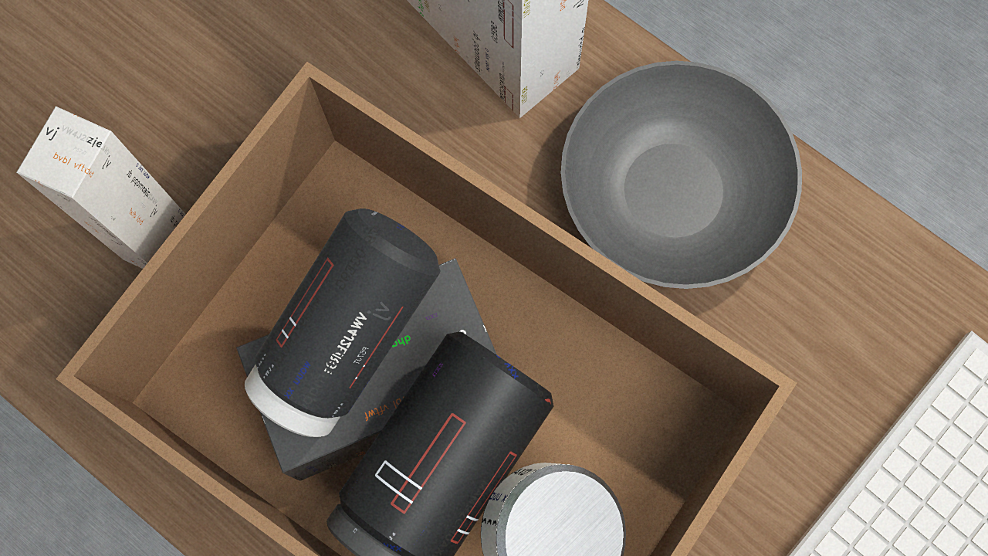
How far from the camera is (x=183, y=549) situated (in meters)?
0.818

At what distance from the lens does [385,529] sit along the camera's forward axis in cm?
68.6

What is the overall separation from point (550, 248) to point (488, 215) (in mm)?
54

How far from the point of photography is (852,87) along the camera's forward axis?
71.67 inches

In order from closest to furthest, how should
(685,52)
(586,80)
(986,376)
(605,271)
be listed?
(605,271) < (986,376) < (586,80) < (685,52)

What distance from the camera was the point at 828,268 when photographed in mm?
862

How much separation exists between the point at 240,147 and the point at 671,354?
0.327 meters

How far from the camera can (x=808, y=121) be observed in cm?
180.7

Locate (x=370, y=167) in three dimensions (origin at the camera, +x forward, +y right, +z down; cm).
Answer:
(88.3, -9.4, -8.4)

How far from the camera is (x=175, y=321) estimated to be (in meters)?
0.822

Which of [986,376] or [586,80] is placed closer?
[986,376]

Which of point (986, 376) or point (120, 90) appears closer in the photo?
point (986, 376)

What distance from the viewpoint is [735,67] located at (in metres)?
1.831

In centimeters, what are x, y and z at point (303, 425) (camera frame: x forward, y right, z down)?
(71.5, -11.7, 9.0)

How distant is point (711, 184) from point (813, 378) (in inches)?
6.34

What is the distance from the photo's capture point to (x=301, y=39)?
0.913 m

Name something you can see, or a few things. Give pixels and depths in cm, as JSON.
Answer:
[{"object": "bowl", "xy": [681, 174], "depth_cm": 87.7}, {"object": "box", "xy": [101, 186], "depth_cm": 70.5}]

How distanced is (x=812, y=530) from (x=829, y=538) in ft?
0.040
